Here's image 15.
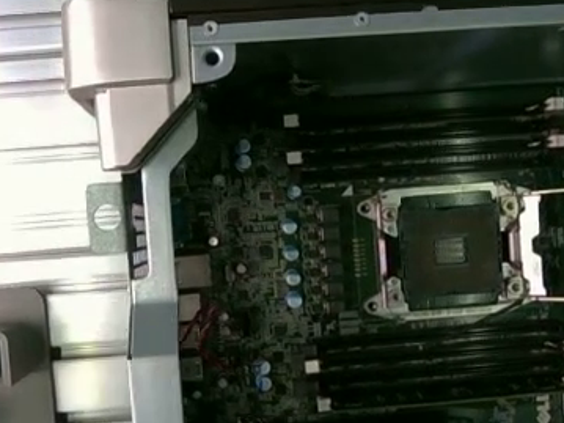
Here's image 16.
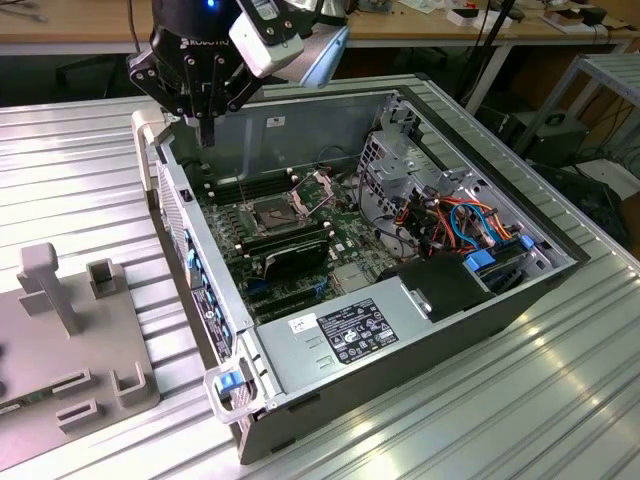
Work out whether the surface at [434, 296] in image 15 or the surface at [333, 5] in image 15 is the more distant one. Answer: The surface at [434, 296] in image 15
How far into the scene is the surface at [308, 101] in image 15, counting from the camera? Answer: 35.5 cm
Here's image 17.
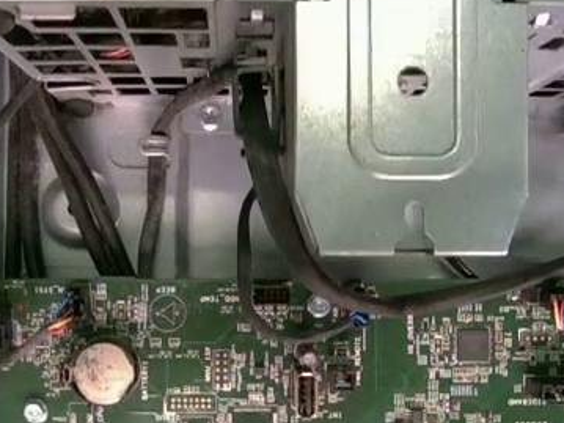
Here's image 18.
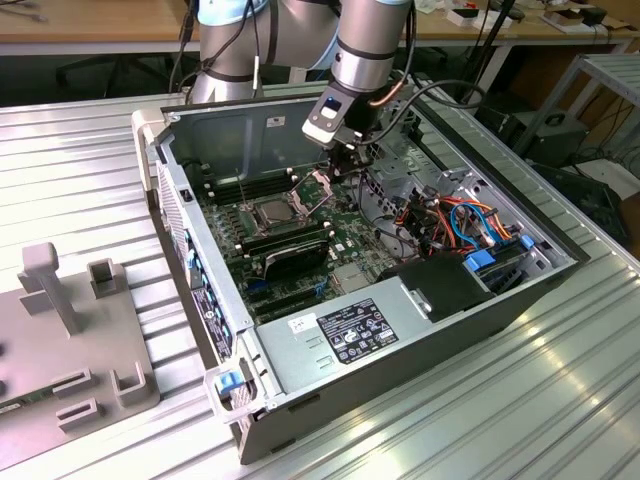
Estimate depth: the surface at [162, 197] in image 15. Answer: 21.6 cm
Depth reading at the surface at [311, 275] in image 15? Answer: 35.5 cm
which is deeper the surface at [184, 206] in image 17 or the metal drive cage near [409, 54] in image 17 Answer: The surface at [184, 206] in image 17
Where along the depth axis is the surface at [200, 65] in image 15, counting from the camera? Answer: 20.6 cm
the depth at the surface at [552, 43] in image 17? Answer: 16.6 cm
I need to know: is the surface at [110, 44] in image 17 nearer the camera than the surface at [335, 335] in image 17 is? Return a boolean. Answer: True
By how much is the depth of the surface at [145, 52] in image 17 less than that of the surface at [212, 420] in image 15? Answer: 17.9 cm
